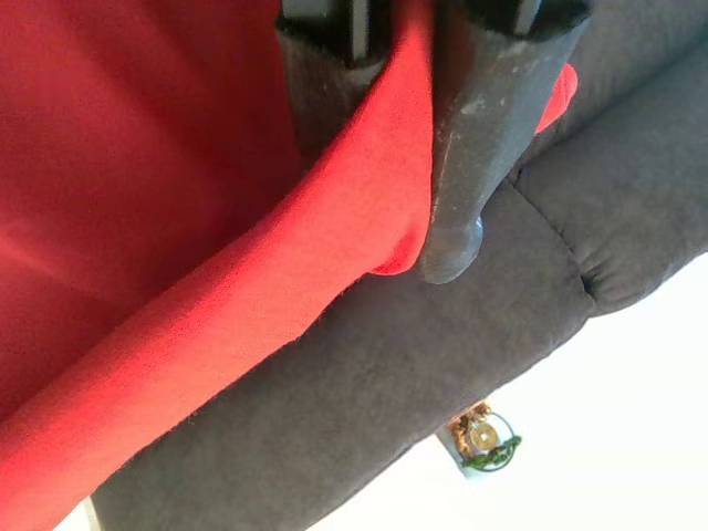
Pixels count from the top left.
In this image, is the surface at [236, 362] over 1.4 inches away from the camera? yes
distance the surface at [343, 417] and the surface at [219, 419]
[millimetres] The distance is about 148 millimetres.
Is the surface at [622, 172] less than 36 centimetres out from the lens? no
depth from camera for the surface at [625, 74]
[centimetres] Its depth is about 55.6 centimetres.
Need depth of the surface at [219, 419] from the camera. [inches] Maybe 20.1 inches.
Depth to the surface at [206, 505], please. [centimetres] Looks like 49.3 centimetres.
